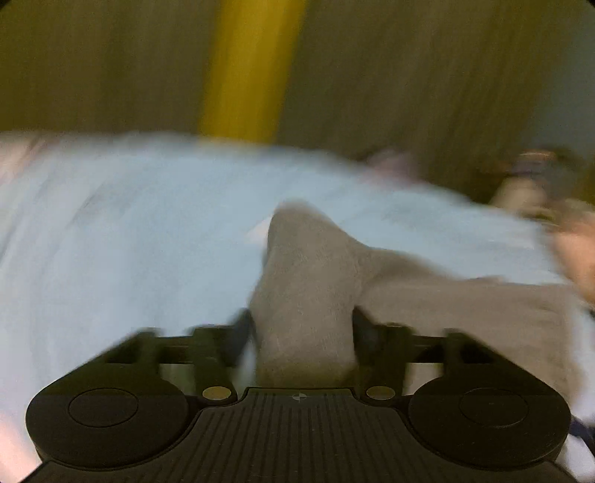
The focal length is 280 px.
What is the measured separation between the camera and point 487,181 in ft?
3.517

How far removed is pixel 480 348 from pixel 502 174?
133.4cm

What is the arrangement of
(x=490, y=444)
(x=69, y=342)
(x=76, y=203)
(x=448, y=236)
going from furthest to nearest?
1. (x=448, y=236)
2. (x=76, y=203)
3. (x=69, y=342)
4. (x=490, y=444)

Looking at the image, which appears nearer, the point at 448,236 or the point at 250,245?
the point at 250,245

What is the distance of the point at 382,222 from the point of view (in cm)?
33.6

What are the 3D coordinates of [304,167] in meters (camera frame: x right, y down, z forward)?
(0.009, -0.111, 0.378)

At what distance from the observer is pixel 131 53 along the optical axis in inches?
24.51

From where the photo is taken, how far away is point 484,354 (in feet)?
0.234

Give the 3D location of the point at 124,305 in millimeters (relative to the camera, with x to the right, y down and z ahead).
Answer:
(-118, 40, 160)

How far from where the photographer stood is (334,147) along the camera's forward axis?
1072 mm

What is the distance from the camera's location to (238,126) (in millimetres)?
882

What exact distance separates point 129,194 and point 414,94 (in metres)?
1.115

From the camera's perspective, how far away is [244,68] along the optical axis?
75.2 cm

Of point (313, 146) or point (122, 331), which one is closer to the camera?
point (122, 331)

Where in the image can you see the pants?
(305, 290)

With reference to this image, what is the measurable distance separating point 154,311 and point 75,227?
11.5cm

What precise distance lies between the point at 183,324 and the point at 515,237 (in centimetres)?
63.7

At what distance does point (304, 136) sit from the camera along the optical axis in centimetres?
102.0
